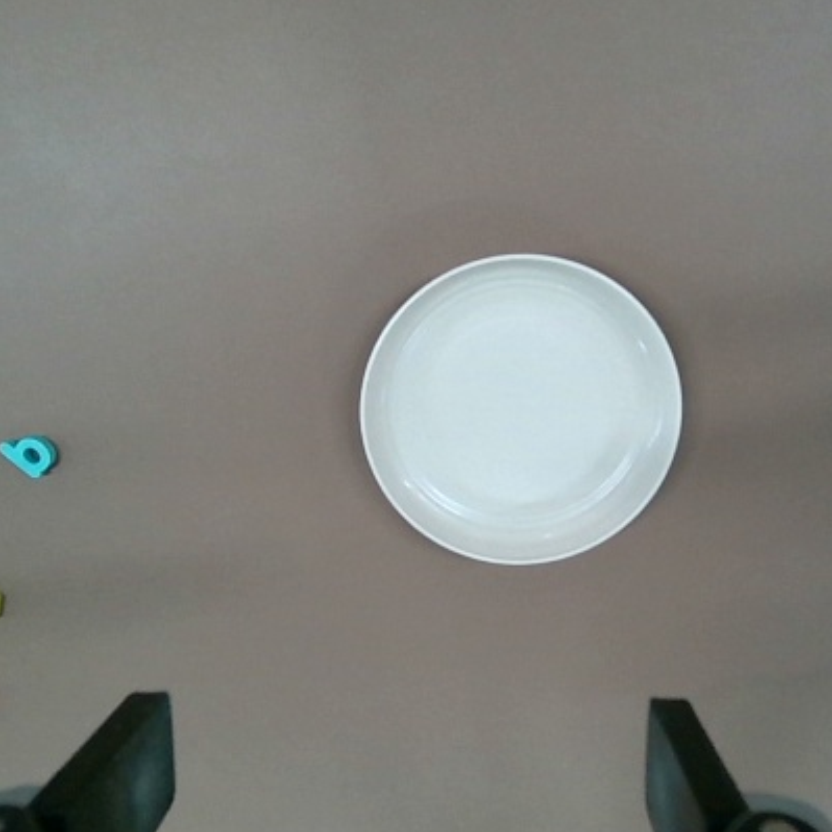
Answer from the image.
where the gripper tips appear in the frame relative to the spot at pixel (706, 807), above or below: above
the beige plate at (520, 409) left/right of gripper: right
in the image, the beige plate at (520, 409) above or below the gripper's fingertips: above
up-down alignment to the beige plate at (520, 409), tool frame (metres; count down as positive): -0.027
